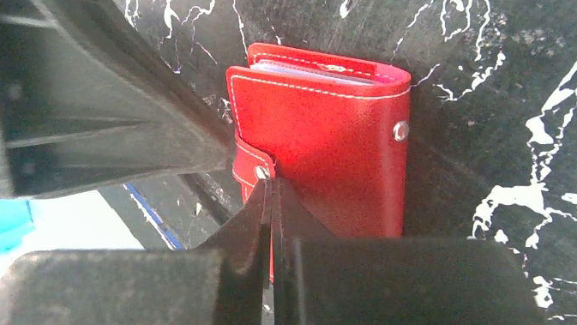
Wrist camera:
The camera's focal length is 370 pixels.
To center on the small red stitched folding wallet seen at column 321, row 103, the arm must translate right.
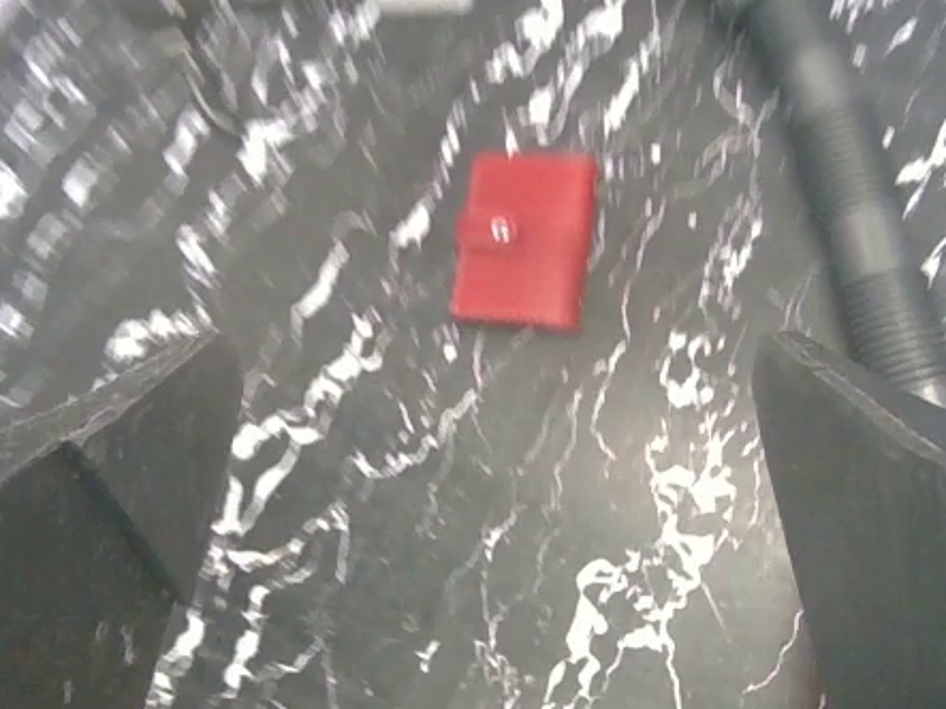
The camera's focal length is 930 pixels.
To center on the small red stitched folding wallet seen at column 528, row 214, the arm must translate right.
